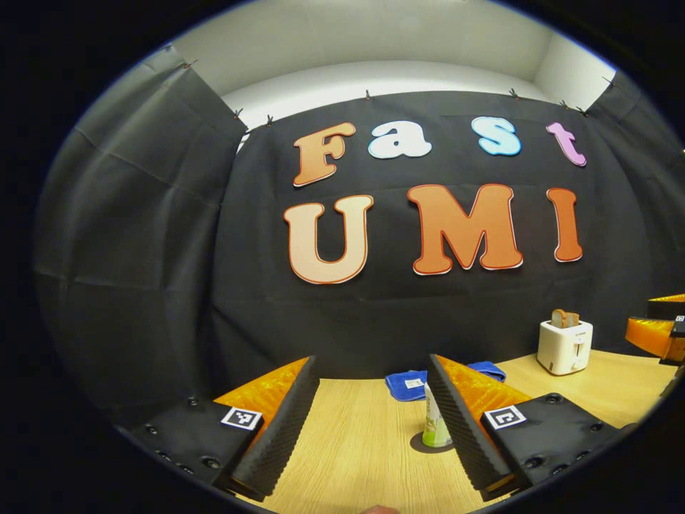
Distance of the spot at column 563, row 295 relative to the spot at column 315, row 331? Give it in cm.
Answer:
Close to 82.7 centimetres.
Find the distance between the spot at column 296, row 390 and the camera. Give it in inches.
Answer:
3.9 inches, roughly.
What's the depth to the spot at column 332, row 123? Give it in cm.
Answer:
About 78.5 centimetres from the camera.
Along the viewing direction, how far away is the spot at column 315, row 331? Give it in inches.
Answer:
Maybe 26.0 inches.
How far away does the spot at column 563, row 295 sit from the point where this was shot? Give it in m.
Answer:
About 0.470 metres.
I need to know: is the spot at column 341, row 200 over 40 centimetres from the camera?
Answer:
yep
